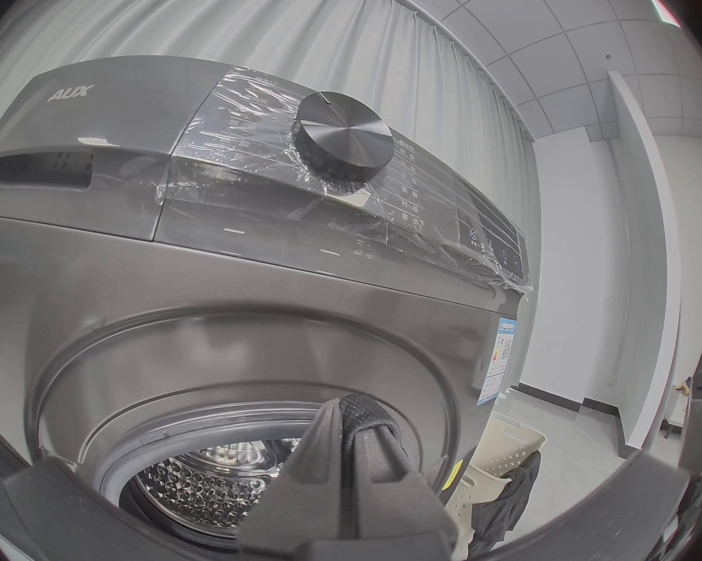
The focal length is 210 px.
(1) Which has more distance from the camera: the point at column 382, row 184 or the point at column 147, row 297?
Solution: point at column 382, row 184
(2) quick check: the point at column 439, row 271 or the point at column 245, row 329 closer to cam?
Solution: point at column 245, row 329
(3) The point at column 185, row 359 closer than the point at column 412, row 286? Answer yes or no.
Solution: yes
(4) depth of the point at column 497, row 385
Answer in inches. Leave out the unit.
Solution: 9.6
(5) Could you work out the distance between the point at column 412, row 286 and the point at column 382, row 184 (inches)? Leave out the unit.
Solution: 2.8
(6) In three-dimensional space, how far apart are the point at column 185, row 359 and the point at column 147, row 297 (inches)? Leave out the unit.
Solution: 1.6
